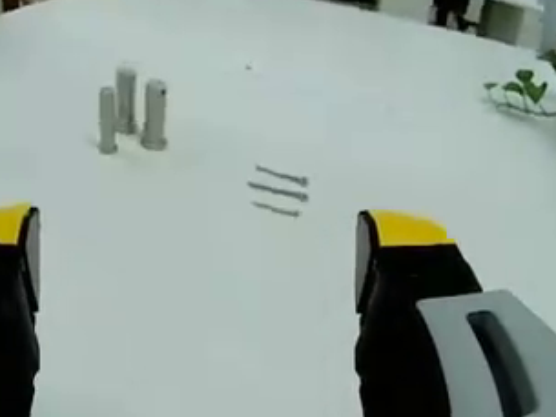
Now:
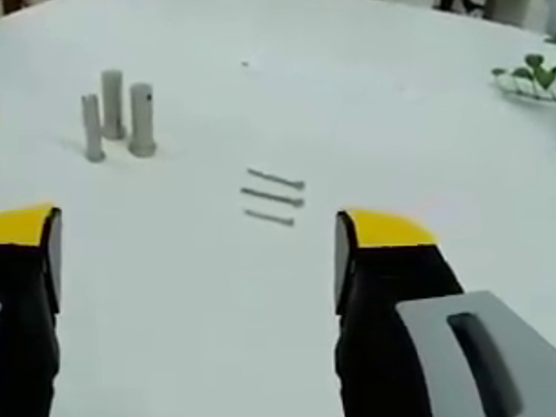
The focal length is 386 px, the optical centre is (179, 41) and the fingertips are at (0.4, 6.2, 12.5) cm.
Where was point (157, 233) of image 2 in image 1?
[171, 221]
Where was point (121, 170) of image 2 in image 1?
[133, 163]
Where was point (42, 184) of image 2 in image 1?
[54, 175]
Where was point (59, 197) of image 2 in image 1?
[64, 190]
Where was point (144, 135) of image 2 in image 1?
[156, 130]
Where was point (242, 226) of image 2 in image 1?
[250, 220]
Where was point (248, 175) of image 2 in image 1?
[256, 171]
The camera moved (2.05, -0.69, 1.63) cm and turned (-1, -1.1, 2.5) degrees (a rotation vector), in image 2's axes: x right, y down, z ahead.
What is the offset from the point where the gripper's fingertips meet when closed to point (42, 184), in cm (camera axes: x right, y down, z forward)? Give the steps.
In image 1: (54, 175)
Lens distortion: too large to triangulate
Depth by eye: about 29.0 cm
Right of the camera: about -11.3 cm
Down from the camera: about 11.9 cm
Offset = (right, down, depth) - fingertips = (-11.3, 11.9, 29.0) - (0.4, 6.2, 12.5) = (-11.7, 5.7, 16.5) cm
Would closing now pinch that exact spot? no
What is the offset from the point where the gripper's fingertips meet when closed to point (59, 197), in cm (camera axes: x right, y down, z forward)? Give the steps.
In image 1: (64, 190)
Lens distortion: too large to triangulate
Depth by eye: about 27.9 cm
Right of the camera: about -9.6 cm
Down from the camera: about 12.4 cm
Offset = (right, down, depth) - fingertips = (-9.6, 12.4, 27.9) - (0.4, 6.2, 12.5) = (-10.0, 6.2, 15.4) cm
Would closing now pinch that exact spot? no
